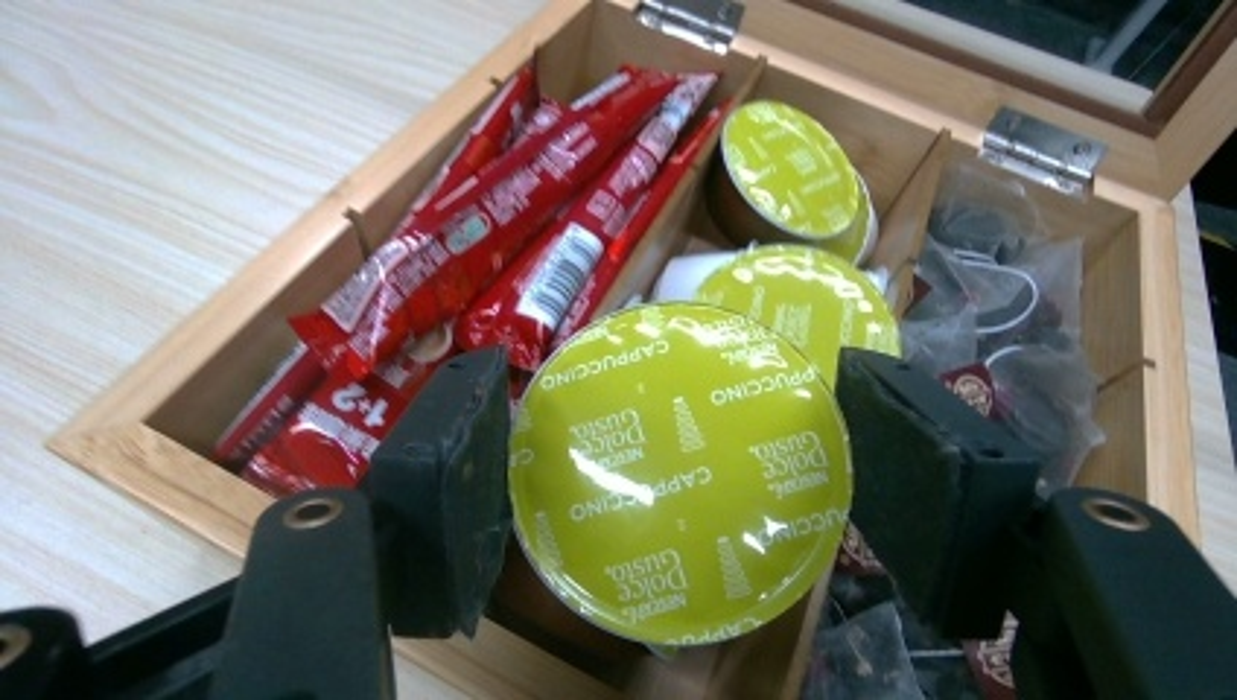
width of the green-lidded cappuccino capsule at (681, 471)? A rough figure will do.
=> Around 0.04 meters
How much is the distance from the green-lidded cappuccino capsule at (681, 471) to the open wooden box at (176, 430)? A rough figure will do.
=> Around 0.12 meters
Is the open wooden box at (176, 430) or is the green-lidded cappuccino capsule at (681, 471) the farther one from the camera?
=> The open wooden box
